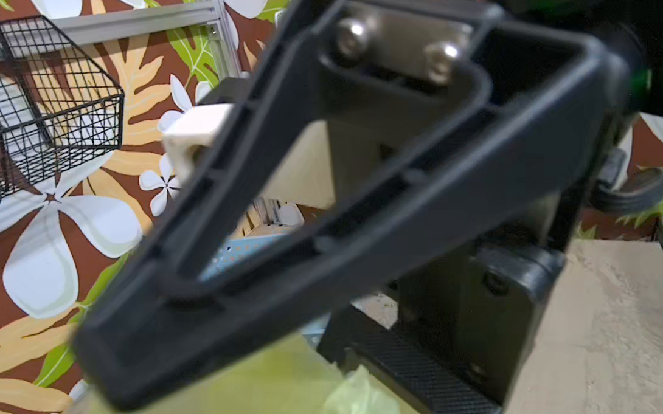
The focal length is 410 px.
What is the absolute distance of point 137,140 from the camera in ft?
2.157

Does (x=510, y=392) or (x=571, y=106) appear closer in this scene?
(x=571, y=106)

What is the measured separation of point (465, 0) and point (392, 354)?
0.105 metres

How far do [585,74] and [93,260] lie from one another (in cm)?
65.5

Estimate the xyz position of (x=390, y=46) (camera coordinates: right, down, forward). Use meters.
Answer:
(0.012, -0.029, 0.079)

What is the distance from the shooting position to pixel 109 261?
0.617 meters

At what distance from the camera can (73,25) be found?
545 mm

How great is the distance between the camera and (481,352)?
118 mm

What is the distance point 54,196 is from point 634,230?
0.847 meters

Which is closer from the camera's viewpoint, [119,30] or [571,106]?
[571,106]

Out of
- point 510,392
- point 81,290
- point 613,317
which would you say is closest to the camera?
point 510,392

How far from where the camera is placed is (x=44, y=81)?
53.8 cm

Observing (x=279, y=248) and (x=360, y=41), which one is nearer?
(x=279, y=248)

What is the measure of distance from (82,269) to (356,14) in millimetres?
614

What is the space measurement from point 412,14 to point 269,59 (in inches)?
1.11

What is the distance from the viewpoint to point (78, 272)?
57.5 centimetres

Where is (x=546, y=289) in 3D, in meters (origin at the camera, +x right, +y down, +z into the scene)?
(0.054, 0.019, 0.096)

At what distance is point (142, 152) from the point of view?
0.663 meters

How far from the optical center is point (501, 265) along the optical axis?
9.8 centimetres

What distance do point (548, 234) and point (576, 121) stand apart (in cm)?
5.0

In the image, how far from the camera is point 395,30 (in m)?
0.077

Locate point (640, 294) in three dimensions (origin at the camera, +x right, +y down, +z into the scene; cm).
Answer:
(39.2, 10.4, 48.1)

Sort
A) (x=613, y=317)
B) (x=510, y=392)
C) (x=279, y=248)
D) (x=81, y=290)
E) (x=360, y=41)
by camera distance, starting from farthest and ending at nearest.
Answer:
(x=81, y=290), (x=613, y=317), (x=510, y=392), (x=360, y=41), (x=279, y=248)
